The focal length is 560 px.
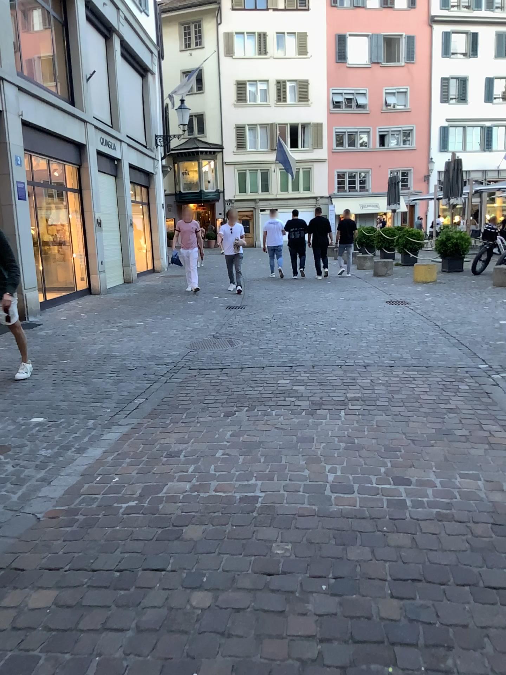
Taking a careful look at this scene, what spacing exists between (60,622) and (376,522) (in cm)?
131

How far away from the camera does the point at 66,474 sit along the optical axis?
3.14 m

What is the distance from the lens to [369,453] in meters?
3.17

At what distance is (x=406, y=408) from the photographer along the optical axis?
3949 millimetres

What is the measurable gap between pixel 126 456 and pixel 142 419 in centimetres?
68

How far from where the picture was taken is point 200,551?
226 cm

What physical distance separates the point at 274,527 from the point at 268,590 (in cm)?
44

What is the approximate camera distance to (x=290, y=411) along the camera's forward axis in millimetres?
4004

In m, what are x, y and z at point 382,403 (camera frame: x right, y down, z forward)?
(0.95, 0.54, 4.08)

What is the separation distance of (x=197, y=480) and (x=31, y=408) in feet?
6.64

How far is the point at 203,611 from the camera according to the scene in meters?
1.90

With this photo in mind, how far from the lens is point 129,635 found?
1.80m

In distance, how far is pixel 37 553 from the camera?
2.35 metres

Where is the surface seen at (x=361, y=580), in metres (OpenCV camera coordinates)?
(0.39, 0.90, 2.02)

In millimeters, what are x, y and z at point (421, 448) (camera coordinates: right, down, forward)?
(978, 681, 3223)

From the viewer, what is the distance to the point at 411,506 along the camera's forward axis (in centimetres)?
254

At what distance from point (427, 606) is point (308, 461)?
4.20 ft
